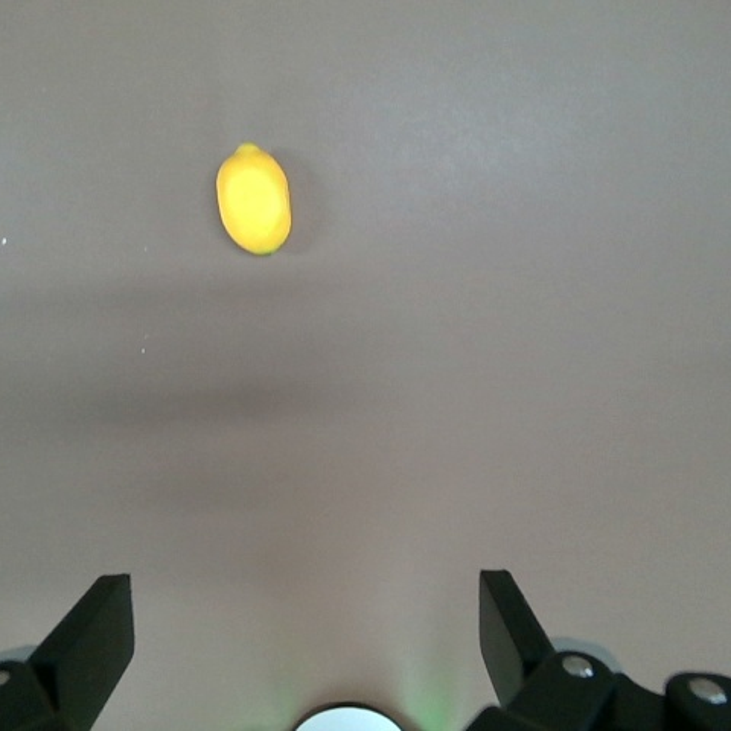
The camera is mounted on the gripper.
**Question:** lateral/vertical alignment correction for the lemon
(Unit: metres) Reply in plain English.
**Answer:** Relative to where the gripper currently aims, the lemon lies 0.062 m to the left and 0.174 m up.

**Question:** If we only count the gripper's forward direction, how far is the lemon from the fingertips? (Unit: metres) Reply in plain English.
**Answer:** Looking down the gripper's axis, the fingertips are behind the lemon by 0.341 m.

